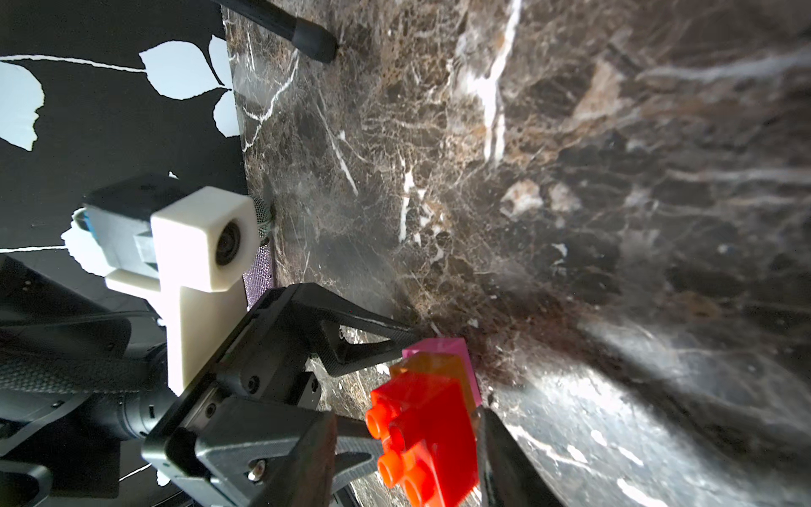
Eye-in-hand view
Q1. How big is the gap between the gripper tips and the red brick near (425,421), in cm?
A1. 0.9 centimeters

